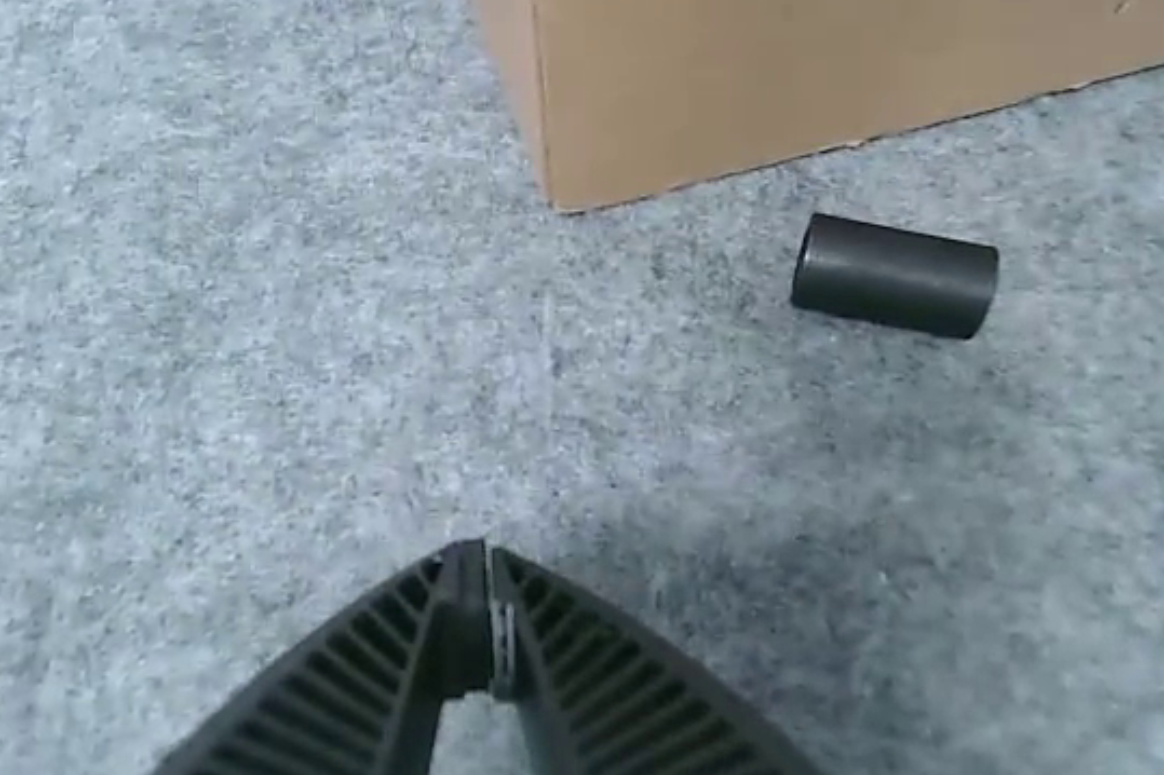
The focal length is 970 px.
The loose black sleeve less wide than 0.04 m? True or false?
true

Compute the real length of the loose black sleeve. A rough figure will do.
0.04 m.

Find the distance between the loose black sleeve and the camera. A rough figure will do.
The depth is 0.18 m.

